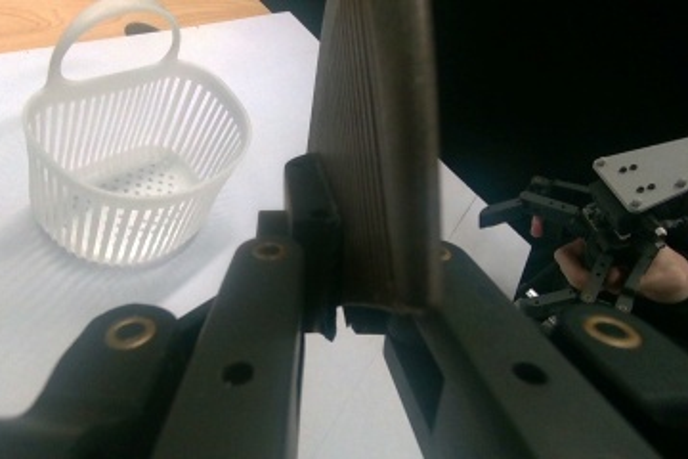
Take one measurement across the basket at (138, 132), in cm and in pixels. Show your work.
Real size: about 15.1 cm
Edges: (63, 247), (179, 49)
Size in pixels = sqrt((179 - 63)^2 + (247 - 49)^2) = 229 px
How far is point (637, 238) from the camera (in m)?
0.324
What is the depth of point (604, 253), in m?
0.334
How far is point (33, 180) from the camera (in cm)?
23.4
